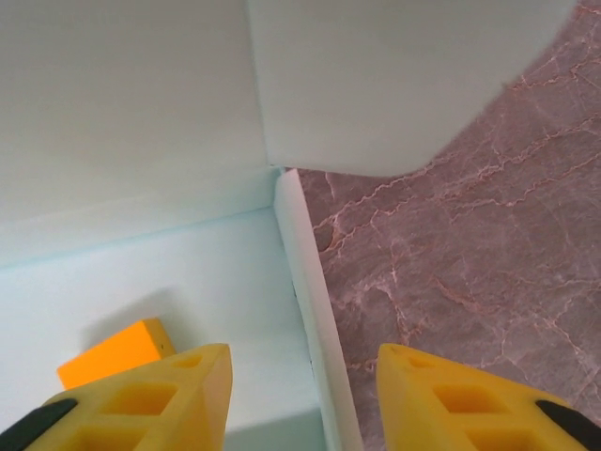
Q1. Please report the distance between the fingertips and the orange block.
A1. 7.3 cm

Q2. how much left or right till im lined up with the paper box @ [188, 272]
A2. 4.6 cm to the left

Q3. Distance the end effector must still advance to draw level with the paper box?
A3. 5.3 cm

